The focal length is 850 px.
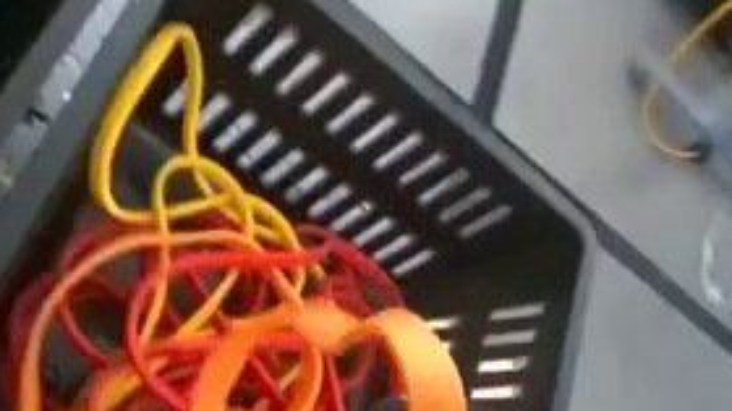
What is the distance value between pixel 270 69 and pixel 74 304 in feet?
0.20

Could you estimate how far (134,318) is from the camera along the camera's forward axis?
0.15 m

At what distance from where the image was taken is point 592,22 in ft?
7.20

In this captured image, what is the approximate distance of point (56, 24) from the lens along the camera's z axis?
0.417ft

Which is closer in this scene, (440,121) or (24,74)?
(24,74)

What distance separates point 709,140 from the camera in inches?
92.24

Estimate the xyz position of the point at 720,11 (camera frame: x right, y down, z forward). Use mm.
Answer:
(975, -527, 2389)

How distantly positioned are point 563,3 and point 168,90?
207.4cm

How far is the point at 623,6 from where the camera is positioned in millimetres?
2310

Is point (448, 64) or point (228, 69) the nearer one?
point (228, 69)

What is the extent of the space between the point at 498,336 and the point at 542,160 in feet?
5.73

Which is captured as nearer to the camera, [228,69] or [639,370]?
[228,69]

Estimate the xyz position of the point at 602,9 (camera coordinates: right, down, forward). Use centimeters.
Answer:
(60.9, -49.9, 223.9)

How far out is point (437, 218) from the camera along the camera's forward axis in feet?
0.64

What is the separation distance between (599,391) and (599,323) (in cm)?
15.5

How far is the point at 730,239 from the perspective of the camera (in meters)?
2.31

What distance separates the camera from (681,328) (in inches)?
80.68
